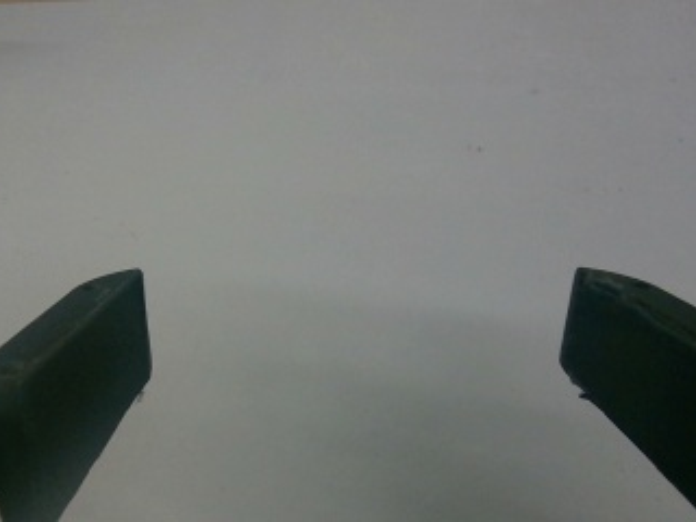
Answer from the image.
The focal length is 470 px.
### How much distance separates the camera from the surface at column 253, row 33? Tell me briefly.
30.2 centimeters, roughly.

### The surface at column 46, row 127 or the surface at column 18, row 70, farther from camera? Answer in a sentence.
The farther one is the surface at column 18, row 70.

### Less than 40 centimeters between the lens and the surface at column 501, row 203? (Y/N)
Y

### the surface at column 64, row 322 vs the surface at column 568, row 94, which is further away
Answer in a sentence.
It's the surface at column 568, row 94.

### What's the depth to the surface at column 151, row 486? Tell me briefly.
Roughly 14.1 centimeters.

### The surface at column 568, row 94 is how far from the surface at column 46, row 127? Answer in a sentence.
I'd say 28.4 centimeters.

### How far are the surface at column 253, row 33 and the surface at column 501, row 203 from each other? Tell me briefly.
Somewhere around 20.6 centimeters.

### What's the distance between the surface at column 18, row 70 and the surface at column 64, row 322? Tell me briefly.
~34.4 centimeters

